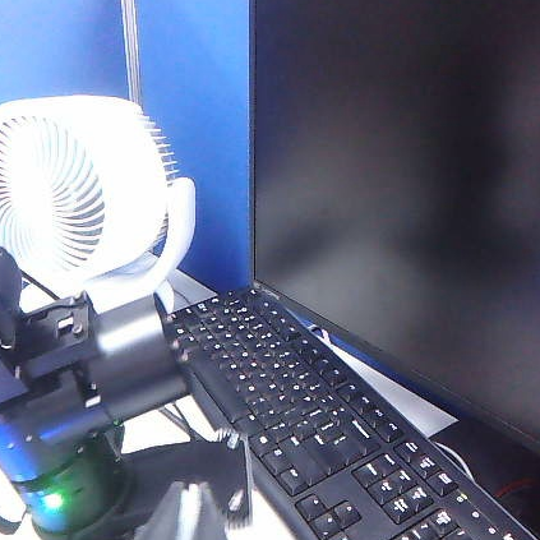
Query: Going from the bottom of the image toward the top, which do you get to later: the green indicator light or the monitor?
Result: the monitor
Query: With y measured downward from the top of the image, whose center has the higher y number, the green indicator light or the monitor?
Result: the green indicator light
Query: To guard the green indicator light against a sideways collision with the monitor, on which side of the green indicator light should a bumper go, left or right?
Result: right
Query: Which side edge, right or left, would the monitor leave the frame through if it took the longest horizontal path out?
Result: left
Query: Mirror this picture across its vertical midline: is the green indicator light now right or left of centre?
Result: right
